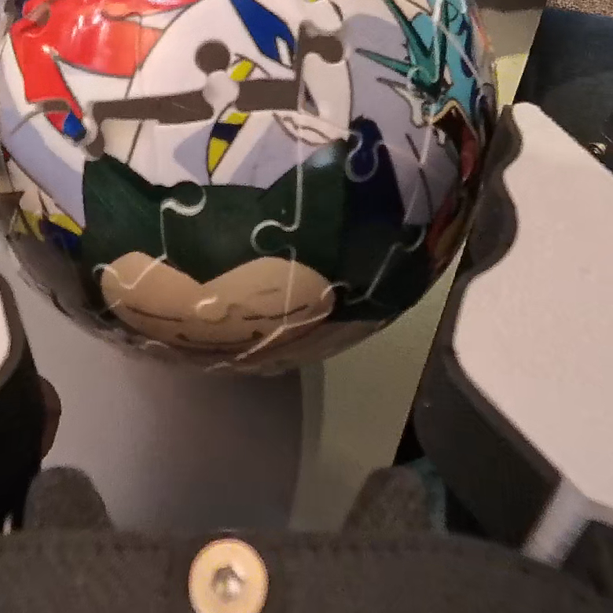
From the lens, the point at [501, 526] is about 7.7 cm away.
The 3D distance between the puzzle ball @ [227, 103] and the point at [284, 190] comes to 1.7 cm.
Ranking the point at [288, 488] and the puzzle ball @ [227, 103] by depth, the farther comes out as the point at [288, 488].
